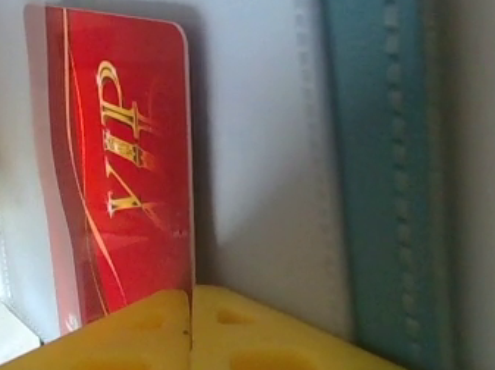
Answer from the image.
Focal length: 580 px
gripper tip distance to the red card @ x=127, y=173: 2.6 cm
